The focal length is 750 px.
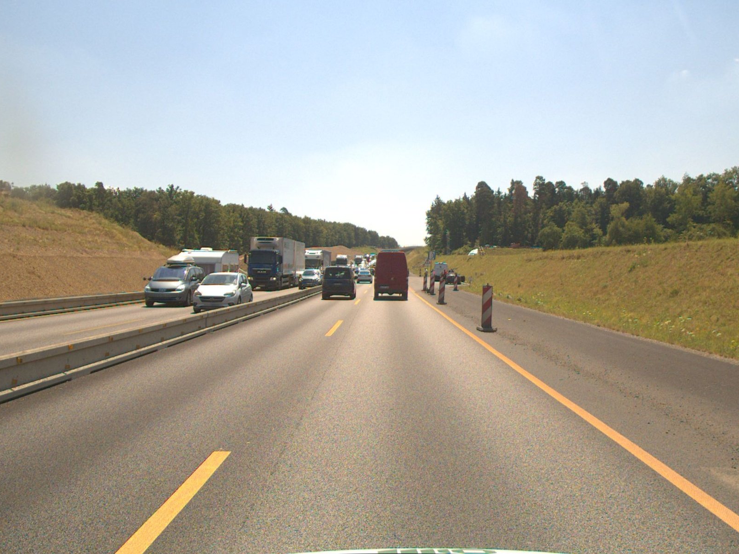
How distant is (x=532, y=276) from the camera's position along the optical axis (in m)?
58.5

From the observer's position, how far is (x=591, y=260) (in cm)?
4714

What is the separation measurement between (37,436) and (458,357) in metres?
8.37

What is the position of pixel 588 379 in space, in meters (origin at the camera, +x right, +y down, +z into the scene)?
(3.27, 1.46, 11.03)

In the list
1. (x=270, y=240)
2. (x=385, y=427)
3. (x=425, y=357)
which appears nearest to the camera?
(x=385, y=427)

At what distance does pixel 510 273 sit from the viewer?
69974 millimetres

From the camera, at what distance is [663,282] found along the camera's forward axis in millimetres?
31041

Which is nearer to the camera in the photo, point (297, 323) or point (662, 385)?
point (662, 385)

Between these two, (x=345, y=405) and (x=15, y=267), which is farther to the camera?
(x=15, y=267)

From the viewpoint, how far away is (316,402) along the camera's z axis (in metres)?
8.98

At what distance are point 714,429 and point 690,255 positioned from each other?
26.4m

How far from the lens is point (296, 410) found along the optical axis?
8.49 metres

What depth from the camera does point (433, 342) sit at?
16892 millimetres

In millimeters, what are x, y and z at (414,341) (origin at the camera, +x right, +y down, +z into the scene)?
(1042, 1419, 17235)

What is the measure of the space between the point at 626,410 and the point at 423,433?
9.39ft

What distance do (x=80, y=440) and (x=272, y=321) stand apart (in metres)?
17.3

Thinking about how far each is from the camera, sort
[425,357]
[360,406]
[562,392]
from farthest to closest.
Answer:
[425,357] → [562,392] → [360,406]

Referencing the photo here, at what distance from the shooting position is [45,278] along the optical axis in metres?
79.7

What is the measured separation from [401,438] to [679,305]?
22.5 meters

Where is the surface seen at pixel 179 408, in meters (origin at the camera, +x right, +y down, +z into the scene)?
(-2.15, 1.42, 8.53)

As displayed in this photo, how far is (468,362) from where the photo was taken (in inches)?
512

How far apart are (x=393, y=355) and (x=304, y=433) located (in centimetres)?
708
